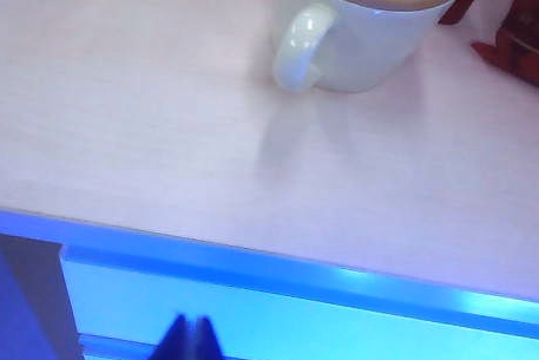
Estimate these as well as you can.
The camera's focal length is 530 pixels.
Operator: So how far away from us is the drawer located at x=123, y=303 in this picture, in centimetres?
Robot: It's 33.1 cm away.
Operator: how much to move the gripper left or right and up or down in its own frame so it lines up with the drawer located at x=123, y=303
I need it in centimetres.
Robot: Go 6.7 cm left and 18.8 cm down.
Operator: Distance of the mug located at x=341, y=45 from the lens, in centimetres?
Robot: Approximately 27.3 cm.
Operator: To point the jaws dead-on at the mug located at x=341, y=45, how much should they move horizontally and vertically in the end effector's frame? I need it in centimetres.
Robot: You'd move 5.7 cm right and 2.6 cm down.
